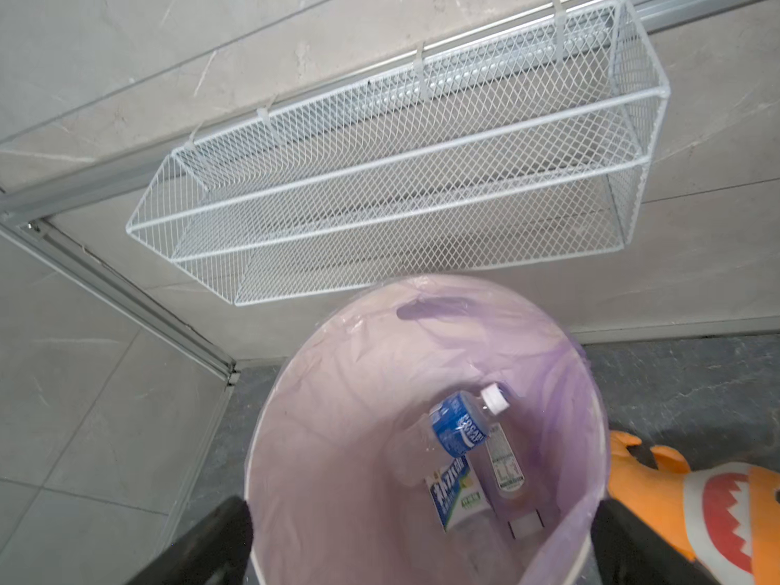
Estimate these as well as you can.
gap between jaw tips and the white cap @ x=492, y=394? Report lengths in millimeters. 349mm
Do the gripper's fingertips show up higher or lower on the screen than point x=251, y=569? higher
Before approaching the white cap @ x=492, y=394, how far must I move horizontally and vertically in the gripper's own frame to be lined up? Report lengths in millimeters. right 90mm / down 190mm
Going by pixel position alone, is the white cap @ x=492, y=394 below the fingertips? no
